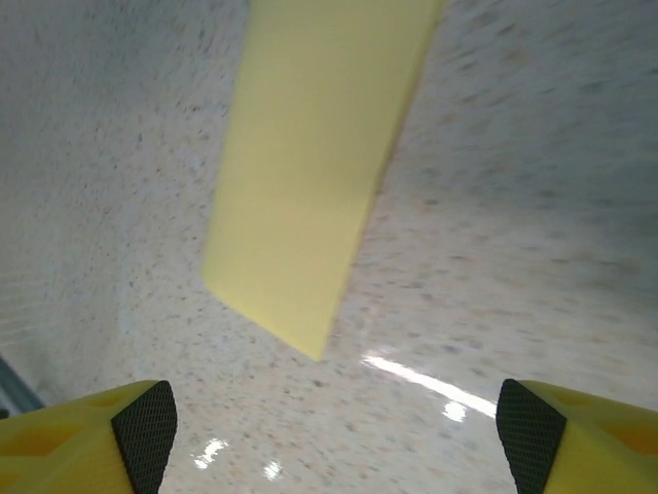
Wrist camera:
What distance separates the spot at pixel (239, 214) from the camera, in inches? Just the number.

8.3

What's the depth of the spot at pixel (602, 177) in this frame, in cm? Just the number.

11.5

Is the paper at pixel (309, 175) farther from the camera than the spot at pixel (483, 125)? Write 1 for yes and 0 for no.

1

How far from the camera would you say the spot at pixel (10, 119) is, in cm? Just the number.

41.5

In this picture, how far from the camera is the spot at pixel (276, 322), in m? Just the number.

0.204

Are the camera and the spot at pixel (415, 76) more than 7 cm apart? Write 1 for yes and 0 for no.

1

